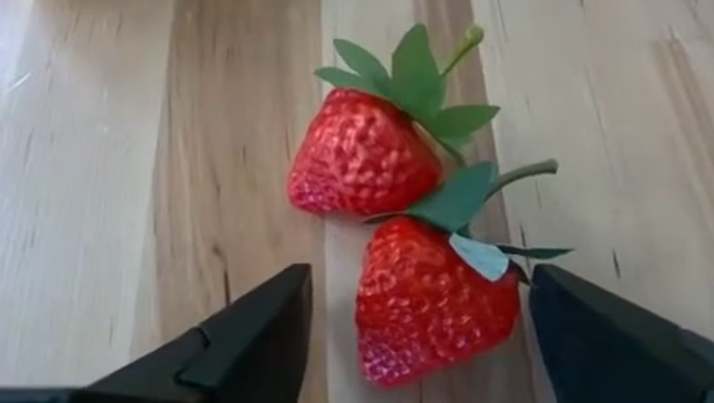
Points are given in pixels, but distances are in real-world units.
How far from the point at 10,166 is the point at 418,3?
120 mm

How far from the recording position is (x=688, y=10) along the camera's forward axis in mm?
140

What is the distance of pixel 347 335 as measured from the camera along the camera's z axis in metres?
0.112

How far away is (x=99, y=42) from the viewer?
15.0cm

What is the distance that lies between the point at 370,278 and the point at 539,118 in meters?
0.067

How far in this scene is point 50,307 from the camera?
12.0 cm

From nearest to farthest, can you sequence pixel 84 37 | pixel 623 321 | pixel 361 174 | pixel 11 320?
1. pixel 623 321
2. pixel 361 174
3. pixel 11 320
4. pixel 84 37

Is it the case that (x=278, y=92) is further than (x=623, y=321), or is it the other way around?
(x=278, y=92)

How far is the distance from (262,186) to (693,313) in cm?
10.5

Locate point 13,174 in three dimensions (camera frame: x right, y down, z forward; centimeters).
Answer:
(-8.9, -0.7, 13.5)

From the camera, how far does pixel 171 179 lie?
0.429 ft

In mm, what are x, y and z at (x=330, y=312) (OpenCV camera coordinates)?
(-6, 25, 114)

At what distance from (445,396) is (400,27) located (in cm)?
10.0

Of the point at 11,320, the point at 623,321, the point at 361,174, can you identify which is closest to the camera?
the point at 623,321

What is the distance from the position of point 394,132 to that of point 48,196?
9.3 centimetres

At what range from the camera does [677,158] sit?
122 mm

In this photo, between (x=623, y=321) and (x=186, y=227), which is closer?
(x=623, y=321)

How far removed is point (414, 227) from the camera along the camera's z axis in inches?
3.75

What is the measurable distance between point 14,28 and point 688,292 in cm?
19.7

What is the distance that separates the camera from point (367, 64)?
10.7 cm

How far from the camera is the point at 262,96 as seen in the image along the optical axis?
0.138 m

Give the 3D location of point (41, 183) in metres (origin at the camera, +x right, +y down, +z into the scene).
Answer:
(-0.081, -0.005, 0.133)

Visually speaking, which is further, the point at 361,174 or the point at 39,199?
the point at 39,199
